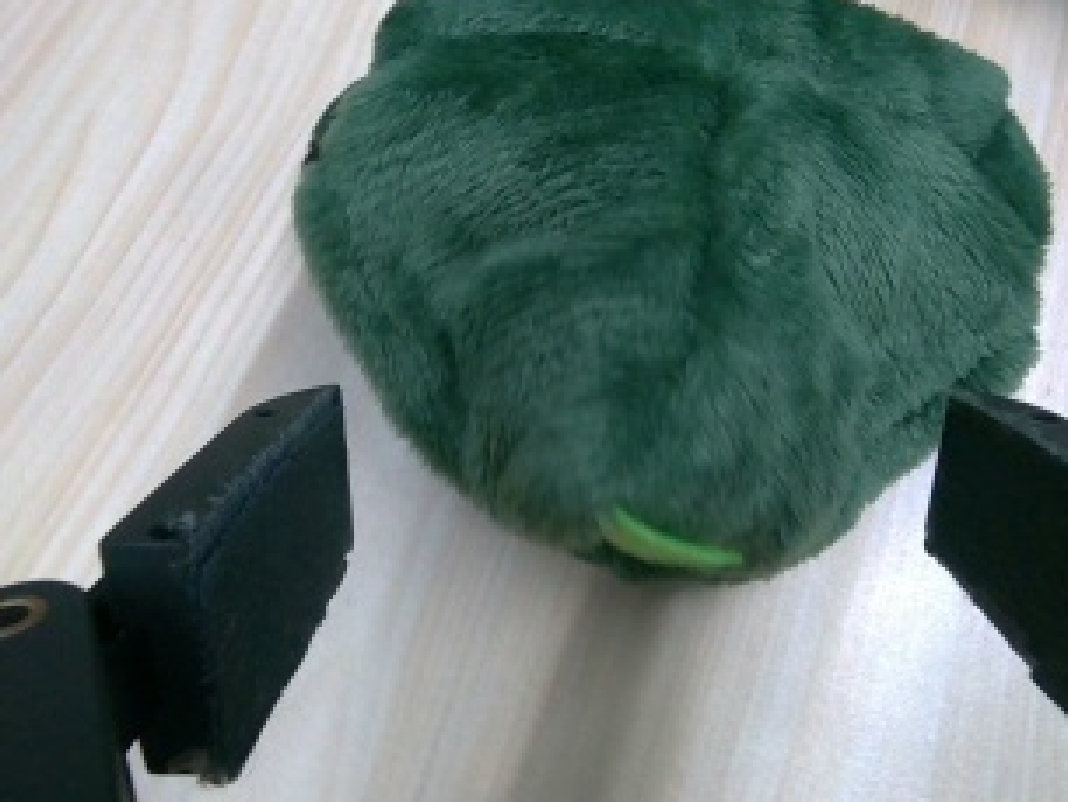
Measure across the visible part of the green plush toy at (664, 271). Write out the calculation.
Real size ≈ 14.0 cm
Edges: (313, 271), (1038, 271)
Size in pixels = 1038 - 313 = 725 px
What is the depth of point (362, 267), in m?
0.139
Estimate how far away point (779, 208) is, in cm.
12.8
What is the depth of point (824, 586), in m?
0.175
